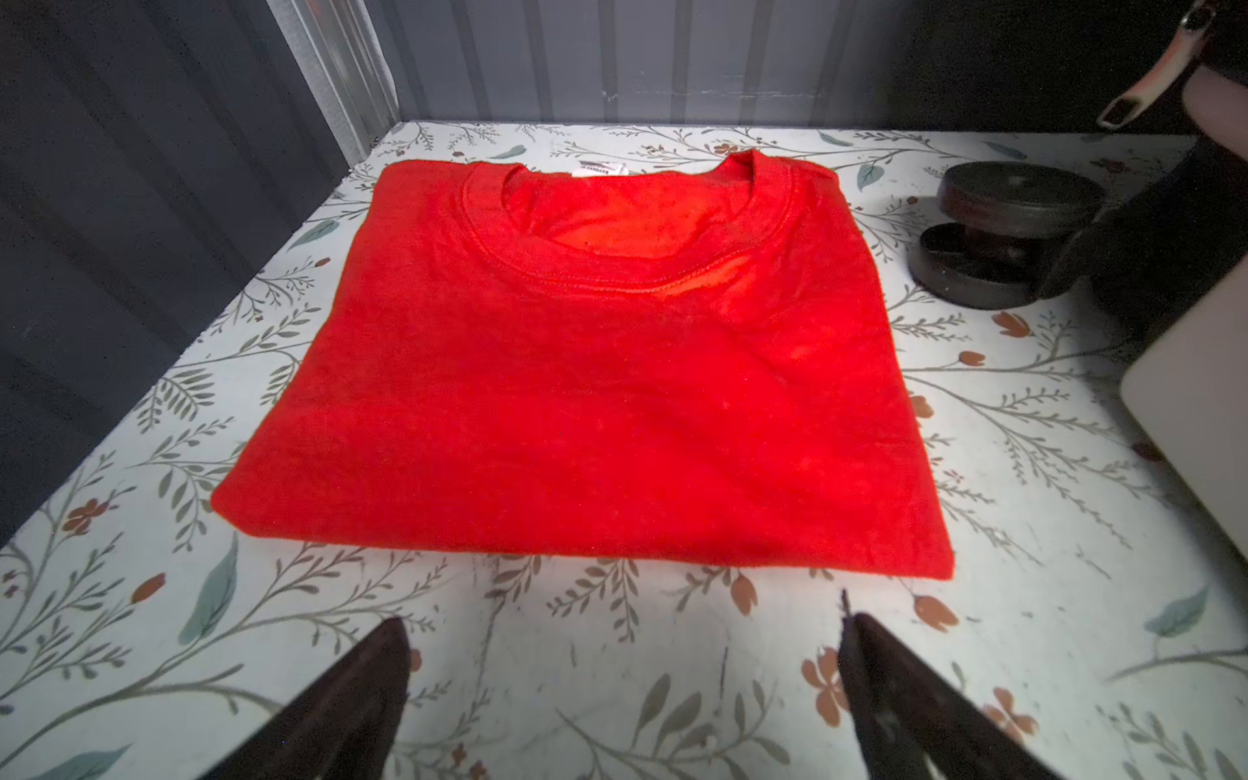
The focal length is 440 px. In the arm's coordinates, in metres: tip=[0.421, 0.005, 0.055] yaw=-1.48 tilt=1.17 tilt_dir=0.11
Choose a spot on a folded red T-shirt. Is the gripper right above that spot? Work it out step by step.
Folded red T-shirt: at (593, 377)
Going straight down, the gripper lands at: (628, 680)
Error right in the image: about -0.012 m
Error up in the image: about 0.089 m
Image right, in the arm's axes = (cos(yaw), sin(yaw)) = (cos(-1.48), sin(-1.48)) = (0.091, -0.996)
Image up, in the arm's axes = (-sin(yaw), cos(yaw)) = (0.996, 0.091)
Move = error right * image right + error up * image up = -0.012 * (0.091, -0.996) + 0.089 * (0.996, 0.091) = (0.088, 0.020) m
Goal = tip + move = (0.421, 0.005) + (0.088, 0.020) = (0.509, 0.025) m
Length of the move = sqrt(0.088^2 + 0.020^2) = 0.090 m
Lined up (within 0.02 m)? 0.090 >= 0.02, so no
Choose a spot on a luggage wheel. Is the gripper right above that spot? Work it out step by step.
Luggage wheel: at (1000, 229)
Going straight down, the gripper lands at: (628, 680)
Error right in the image: about 0.156 m
Error up in the image: about 0.140 m
Image right, in the arm's axes = (cos(yaw), sin(yaw)) = (cos(-1.48), sin(-1.48)) = (0.091, -0.996)
Image up, in the arm's axes = (-sin(yaw), cos(yaw)) = (0.996, 0.091)
Move = error right * image right + error up * image up = 0.156 * (0.091, -0.996) + 0.140 * (0.996, 0.091) = (0.154, -0.143) m
Goal = tip + move = (0.421, 0.005) + (0.154, -0.143) = (0.575, -0.138) m
Length of the move = sqrt(0.154^2 + (-0.143)^2) = 0.210 m
Lined up (within 0.02 m)? 0.210 >= 0.02, so no
